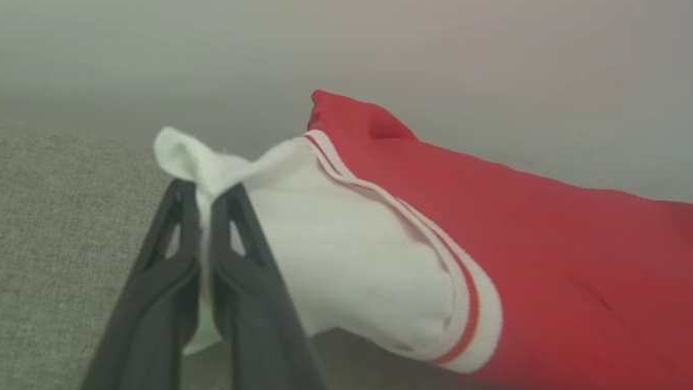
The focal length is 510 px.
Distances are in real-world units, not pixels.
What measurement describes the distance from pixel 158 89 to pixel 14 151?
18.6 centimetres

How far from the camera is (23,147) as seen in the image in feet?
0.693

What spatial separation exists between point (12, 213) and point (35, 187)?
0.018 m

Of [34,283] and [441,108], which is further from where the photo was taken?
[441,108]

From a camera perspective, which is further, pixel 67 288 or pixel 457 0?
pixel 457 0

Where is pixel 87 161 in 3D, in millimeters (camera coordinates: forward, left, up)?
(222, 123, 15)

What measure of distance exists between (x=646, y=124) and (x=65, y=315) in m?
0.461

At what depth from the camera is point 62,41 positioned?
0.342 meters

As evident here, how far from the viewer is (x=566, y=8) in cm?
38.0

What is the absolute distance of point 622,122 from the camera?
459 mm

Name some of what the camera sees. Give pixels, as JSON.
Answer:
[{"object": "white sleeve", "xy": [351, 253]}]

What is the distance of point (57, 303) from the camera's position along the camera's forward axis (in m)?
0.167

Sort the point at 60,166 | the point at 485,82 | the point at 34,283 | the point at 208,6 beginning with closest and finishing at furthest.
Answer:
the point at 34,283, the point at 60,166, the point at 208,6, the point at 485,82

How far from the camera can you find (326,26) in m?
0.364

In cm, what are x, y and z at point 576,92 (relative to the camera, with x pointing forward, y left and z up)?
(43.2, -17.4, 8.1)

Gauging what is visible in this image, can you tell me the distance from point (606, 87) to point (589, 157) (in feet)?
0.238

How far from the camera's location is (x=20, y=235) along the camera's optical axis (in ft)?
0.585

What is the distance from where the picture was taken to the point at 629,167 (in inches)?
19.57
